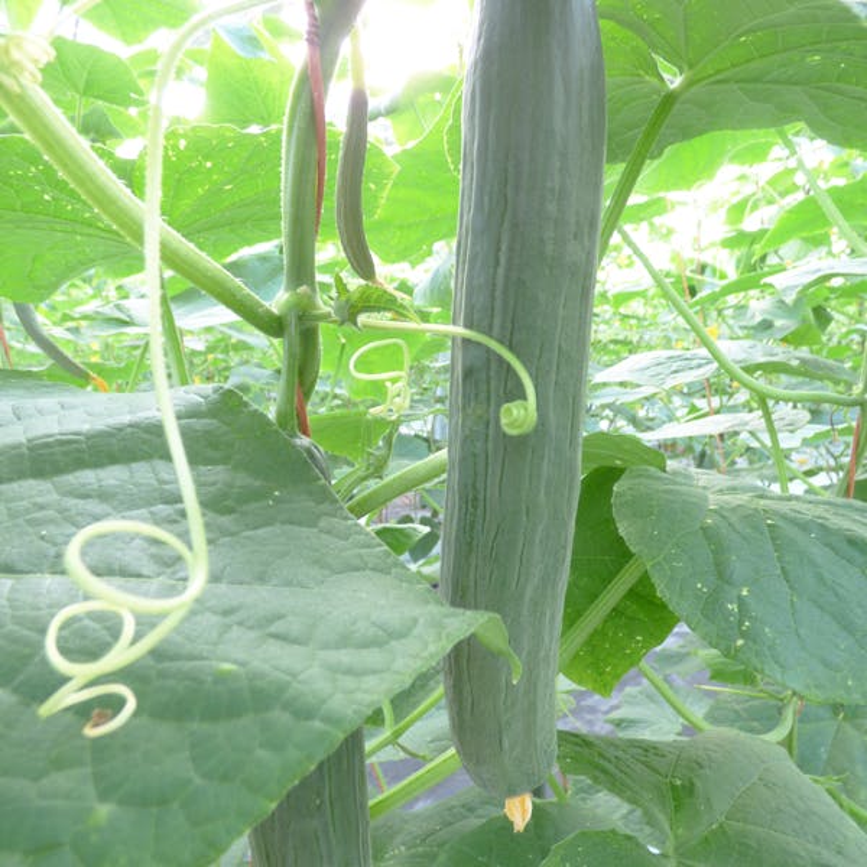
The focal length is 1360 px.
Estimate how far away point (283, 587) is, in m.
0.442
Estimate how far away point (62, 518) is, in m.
0.466
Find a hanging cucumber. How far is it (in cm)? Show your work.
Location: (353, 174)
Opposite edges: (356, 29), (356, 272)
Size in pixels = 272 - 29 = 243 px
True size ≈ 9.6 cm
Depth = focal length * true size / size in pixels = 1360 * 9.6 / 243 = 53.7 cm
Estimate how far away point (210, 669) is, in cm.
41.2
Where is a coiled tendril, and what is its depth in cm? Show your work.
Location: (510, 411)
Opposite edges: (359, 317), (535, 403)
Size in pixels = sqrt((535 - 359)^2 + (403 - 317)^2) = 196 px
True size ≈ 7.1 cm
Depth = focal length * true size / size in pixels = 1360 * 7.1 / 196 = 49.3 cm
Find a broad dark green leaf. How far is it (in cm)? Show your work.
Location: (593, 585)
Opposite edges: (598, 467), (610, 692)
Size in pixels = sqrt((610 - 598)^2 + (692 - 467)^2) = 225 px
True size ≈ 12.1 cm
Depth = focal length * true size / size in pixels = 1360 * 12.1 / 225 = 73.1 cm
